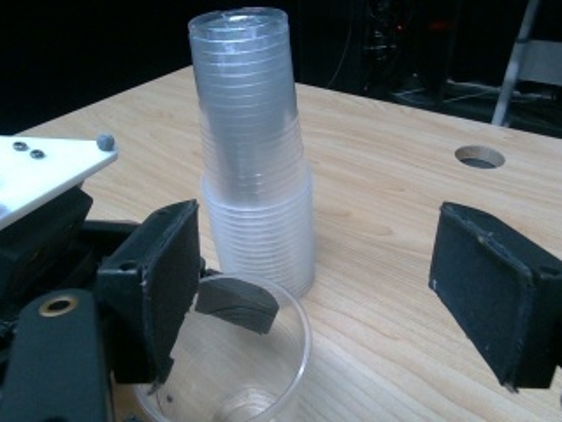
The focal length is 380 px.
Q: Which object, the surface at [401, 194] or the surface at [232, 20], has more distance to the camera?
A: The surface at [401, 194]
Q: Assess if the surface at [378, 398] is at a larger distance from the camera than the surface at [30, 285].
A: Yep
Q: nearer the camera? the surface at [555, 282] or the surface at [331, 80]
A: The surface at [555, 282]
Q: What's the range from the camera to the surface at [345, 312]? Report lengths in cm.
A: 26.8 centimetres
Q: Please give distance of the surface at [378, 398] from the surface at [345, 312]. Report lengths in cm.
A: 6.2 centimetres
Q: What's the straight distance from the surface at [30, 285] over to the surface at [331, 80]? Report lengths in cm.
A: 164.5 centimetres
